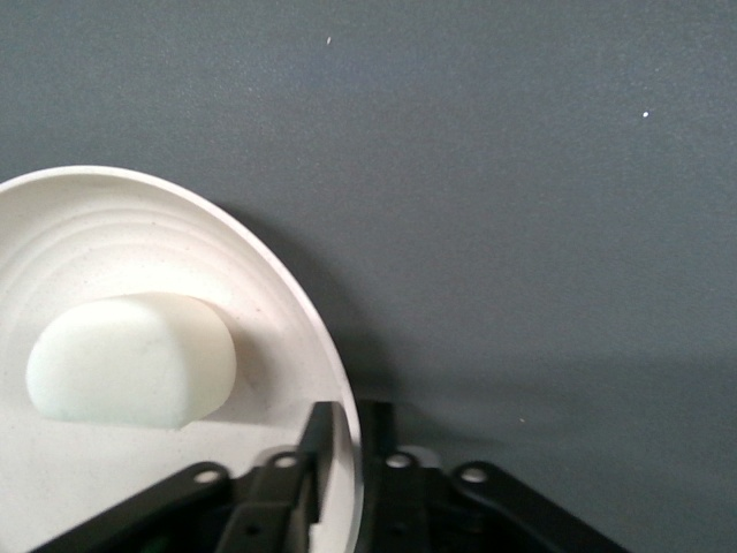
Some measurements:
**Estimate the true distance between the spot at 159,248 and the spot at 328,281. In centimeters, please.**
6.6 cm

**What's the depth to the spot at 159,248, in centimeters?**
16.9 cm

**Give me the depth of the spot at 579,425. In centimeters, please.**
15.5 cm

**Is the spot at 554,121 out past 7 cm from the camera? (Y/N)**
Y

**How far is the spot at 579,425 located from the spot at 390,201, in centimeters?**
10.4 cm

